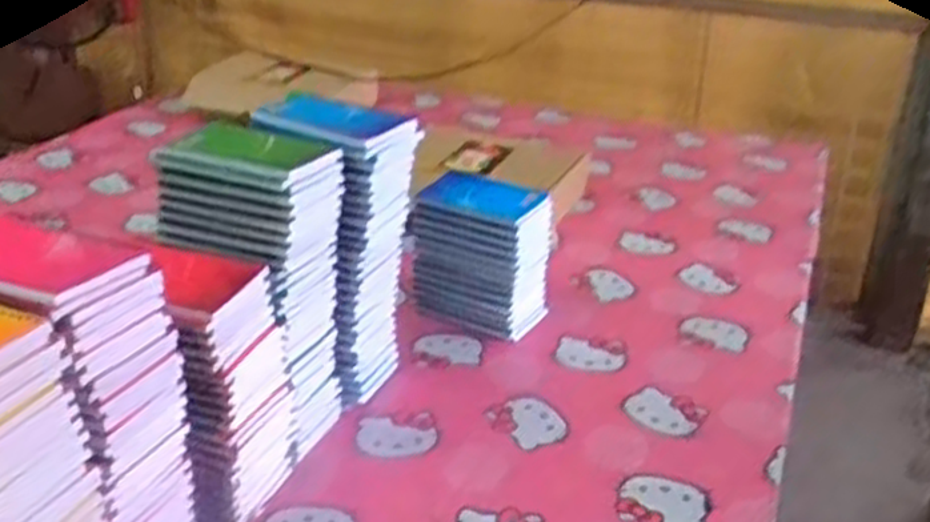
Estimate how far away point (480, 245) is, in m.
1.072
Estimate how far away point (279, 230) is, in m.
0.830
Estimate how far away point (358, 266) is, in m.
0.906
